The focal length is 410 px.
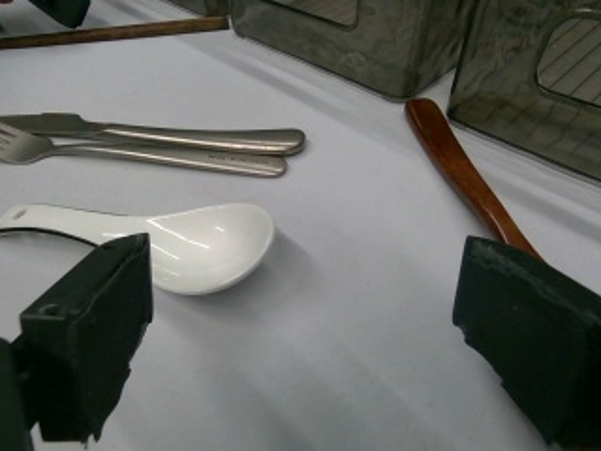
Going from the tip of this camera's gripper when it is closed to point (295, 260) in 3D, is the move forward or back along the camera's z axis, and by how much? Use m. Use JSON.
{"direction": "forward", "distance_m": 0.046}

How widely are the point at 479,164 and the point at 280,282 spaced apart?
0.11 meters

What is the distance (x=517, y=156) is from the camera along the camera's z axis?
193 mm

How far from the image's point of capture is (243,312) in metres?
0.14

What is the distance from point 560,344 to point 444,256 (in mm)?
88

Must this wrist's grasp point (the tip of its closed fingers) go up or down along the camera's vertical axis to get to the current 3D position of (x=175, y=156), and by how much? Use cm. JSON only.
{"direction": "up", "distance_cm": 4.0}

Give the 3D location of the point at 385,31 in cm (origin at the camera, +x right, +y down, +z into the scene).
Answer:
(4.1, -9.6, 20.5)

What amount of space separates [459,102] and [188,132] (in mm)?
134

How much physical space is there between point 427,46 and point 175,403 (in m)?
0.20

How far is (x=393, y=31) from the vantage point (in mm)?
202

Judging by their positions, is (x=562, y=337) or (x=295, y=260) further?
(x=295, y=260)

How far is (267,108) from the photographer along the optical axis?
0.23 m

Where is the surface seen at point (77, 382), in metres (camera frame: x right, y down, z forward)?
(-0.033, 0.023, 0.057)

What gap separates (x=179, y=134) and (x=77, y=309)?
0.16 m

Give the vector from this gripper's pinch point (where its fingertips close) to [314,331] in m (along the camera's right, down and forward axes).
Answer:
(0.006, 0.029, 0.027)

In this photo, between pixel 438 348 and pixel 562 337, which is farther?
pixel 438 348

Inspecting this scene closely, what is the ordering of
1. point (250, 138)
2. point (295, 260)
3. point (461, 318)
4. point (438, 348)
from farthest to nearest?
point (250, 138), point (295, 260), point (438, 348), point (461, 318)

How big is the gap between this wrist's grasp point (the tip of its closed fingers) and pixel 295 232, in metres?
0.06

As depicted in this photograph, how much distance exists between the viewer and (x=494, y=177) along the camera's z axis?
0.19m

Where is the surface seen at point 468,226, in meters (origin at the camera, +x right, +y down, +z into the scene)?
(0.065, 0.000, 0.167)

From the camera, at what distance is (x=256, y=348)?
13.6 centimetres

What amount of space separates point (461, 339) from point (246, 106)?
162mm

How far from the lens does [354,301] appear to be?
0.480ft

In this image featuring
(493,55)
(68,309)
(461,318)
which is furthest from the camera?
(493,55)

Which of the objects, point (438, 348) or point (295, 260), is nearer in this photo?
point (438, 348)

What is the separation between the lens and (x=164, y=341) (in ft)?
0.45

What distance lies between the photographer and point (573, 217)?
169mm
